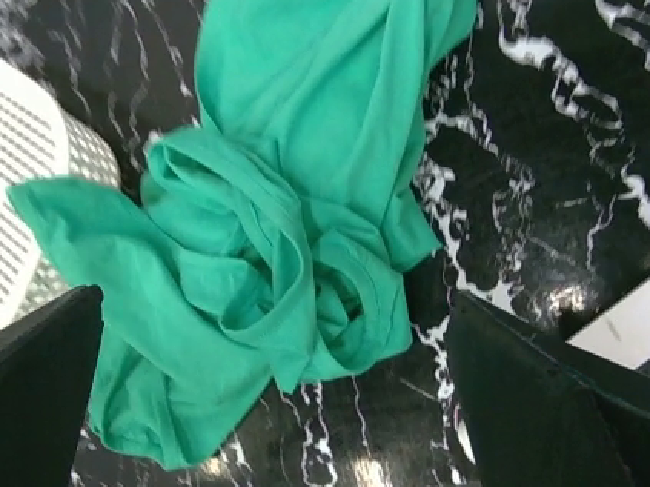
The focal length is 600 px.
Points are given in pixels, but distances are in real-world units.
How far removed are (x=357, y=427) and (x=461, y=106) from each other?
8.32 inches

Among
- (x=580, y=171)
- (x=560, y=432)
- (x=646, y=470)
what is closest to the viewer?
(x=646, y=470)

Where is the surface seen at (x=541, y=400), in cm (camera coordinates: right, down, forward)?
(3.4, 2.4, 9.7)

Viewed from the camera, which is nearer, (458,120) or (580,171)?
(580,171)

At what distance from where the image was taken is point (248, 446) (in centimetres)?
41.5

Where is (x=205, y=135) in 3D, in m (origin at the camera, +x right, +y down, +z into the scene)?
(-0.076, -0.068, 0.372)

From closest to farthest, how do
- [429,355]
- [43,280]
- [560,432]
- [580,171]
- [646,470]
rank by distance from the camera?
[646,470] < [560,432] < [580,171] < [429,355] < [43,280]

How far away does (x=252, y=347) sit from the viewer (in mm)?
358

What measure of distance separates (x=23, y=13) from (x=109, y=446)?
41.8cm

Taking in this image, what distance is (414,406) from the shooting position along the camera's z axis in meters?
0.37

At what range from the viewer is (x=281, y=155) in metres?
0.37

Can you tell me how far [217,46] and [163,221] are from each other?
145 mm

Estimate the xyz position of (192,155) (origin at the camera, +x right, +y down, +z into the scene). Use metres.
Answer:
(-0.081, -0.054, 0.362)

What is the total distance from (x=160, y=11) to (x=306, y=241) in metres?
0.28

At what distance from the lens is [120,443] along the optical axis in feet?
1.43

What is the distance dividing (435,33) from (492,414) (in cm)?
28.1

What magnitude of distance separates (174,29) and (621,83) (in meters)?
0.33

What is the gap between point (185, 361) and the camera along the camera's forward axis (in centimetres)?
38.6

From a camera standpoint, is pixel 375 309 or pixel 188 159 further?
pixel 188 159

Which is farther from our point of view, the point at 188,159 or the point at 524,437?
the point at 188,159

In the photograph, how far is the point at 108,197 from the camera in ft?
1.32

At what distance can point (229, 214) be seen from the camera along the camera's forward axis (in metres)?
0.37

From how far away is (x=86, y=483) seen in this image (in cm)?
47.0
